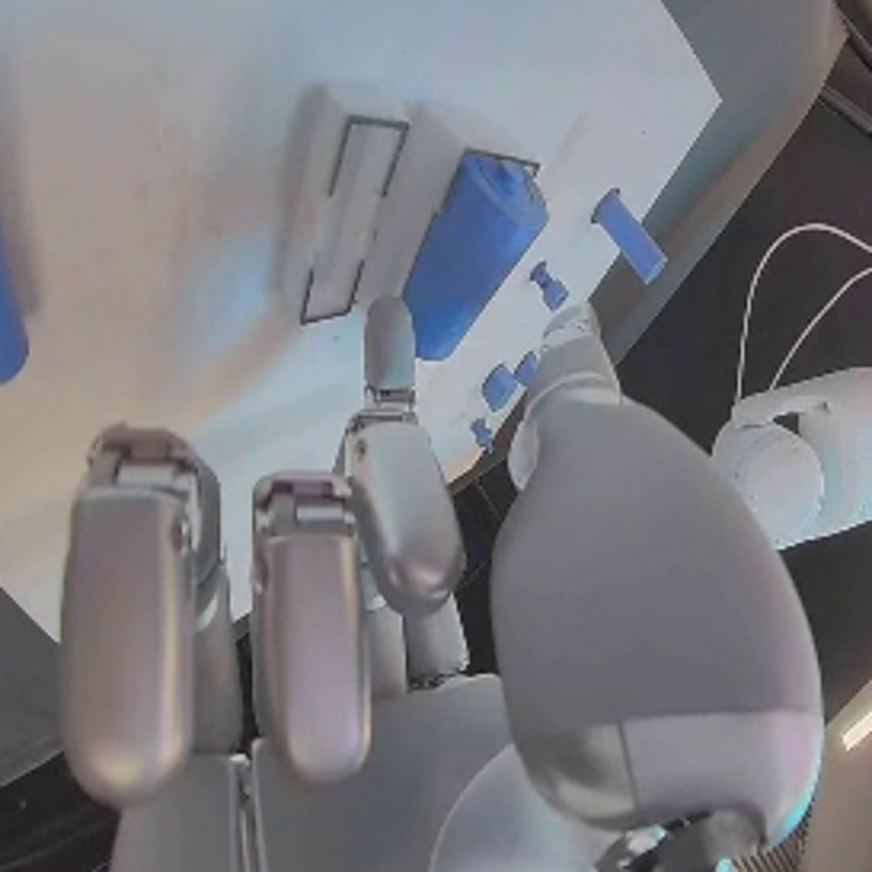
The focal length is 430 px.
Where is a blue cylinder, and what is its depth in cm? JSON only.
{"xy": [490, 215], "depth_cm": 11.7}
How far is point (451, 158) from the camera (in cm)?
11.4
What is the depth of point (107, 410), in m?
0.099
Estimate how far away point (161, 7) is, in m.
0.051
